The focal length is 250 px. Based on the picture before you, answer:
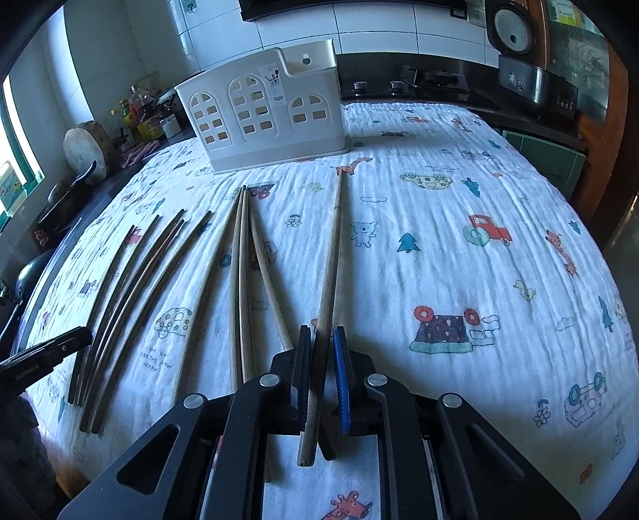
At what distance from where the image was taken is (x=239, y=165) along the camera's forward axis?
0.946 feet

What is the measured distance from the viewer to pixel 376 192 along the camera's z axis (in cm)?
20.4

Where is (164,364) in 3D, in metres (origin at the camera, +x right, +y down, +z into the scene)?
(-0.104, 0.062, 0.134)

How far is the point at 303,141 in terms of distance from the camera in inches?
10.18

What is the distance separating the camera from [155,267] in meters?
0.199

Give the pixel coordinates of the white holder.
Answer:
[264, 120]

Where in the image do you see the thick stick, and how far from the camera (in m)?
(330, 276), 0.150 m

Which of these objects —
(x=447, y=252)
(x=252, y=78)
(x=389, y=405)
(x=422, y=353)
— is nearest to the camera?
(x=389, y=405)

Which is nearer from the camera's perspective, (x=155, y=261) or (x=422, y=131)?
(x=155, y=261)

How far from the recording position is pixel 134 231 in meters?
0.258

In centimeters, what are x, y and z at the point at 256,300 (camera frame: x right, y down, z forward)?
(-4.0, 1.8, 15.4)

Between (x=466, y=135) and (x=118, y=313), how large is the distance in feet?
1.602

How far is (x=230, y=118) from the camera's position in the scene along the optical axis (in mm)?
237

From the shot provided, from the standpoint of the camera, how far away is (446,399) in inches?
2.45

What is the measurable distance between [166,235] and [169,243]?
0.062 feet

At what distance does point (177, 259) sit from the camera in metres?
0.195

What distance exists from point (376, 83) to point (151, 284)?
897 mm

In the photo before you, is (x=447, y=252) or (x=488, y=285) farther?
(x=447, y=252)

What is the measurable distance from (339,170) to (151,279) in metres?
0.213
